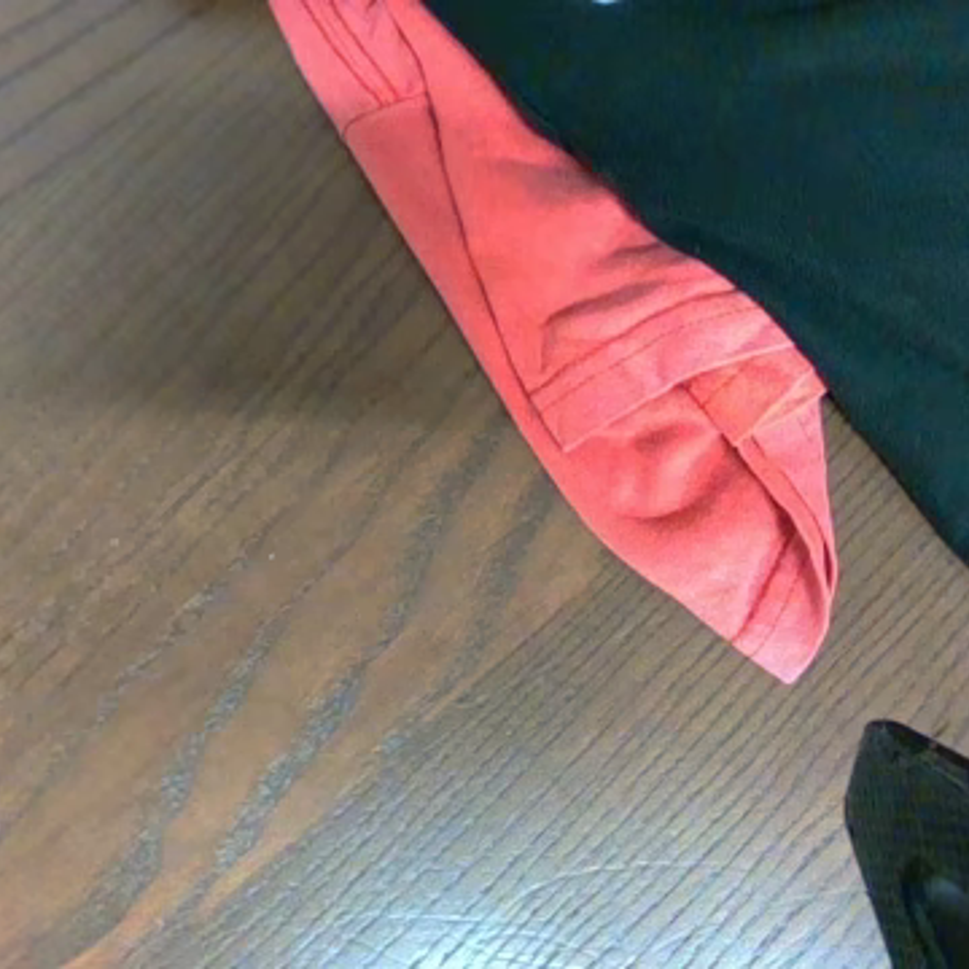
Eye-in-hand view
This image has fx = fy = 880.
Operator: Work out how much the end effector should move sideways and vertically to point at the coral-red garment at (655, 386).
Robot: 5.8 cm to the right, 0.4 cm up
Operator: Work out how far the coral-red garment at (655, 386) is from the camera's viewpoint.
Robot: 21.3 cm
